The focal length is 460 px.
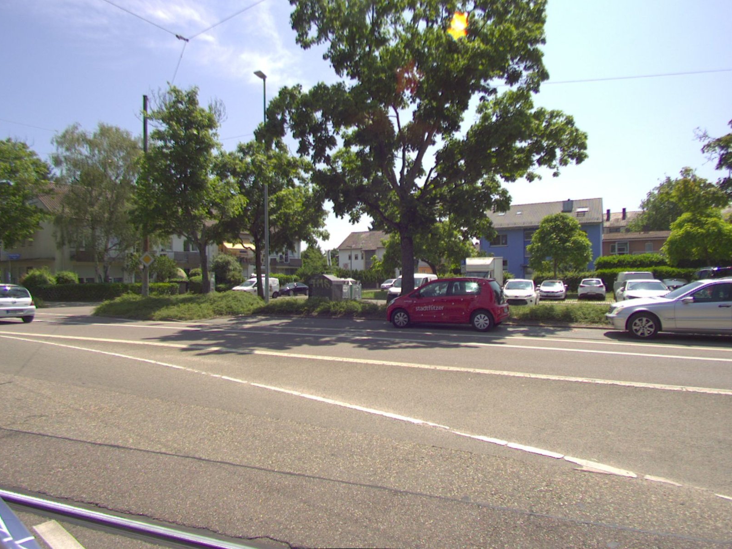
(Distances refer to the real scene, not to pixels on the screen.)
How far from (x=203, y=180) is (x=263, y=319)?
7991 mm

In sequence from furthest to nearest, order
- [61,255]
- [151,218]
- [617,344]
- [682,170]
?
[61,255] → [151,218] → [682,170] → [617,344]

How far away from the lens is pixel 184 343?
35.4 ft

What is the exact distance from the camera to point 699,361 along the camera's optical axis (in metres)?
8.49

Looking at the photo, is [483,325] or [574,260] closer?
[483,325]

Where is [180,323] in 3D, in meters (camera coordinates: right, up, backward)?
(-7.23, -1.87, -17.60)

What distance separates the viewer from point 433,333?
43.5 feet

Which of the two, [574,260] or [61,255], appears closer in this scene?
[61,255]

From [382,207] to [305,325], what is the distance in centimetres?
542

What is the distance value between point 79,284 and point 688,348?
41876 mm

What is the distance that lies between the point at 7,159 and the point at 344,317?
94.9 ft

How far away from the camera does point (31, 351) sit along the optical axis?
9.60 m

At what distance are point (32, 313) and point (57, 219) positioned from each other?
19965 mm

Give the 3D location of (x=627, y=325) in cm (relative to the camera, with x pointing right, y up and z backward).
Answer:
(626, -118, -1119)

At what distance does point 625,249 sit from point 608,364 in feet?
224

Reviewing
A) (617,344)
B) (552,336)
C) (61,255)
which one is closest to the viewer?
(617,344)

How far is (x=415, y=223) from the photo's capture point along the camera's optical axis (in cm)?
1658

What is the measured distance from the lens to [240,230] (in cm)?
2911

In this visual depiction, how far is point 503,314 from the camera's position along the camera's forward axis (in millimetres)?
12530

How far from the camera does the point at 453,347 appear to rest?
10.1m

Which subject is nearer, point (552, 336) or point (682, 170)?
point (552, 336)

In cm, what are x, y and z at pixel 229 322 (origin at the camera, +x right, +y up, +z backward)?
(-531, -181, -1759)

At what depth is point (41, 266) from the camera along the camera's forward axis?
124ft
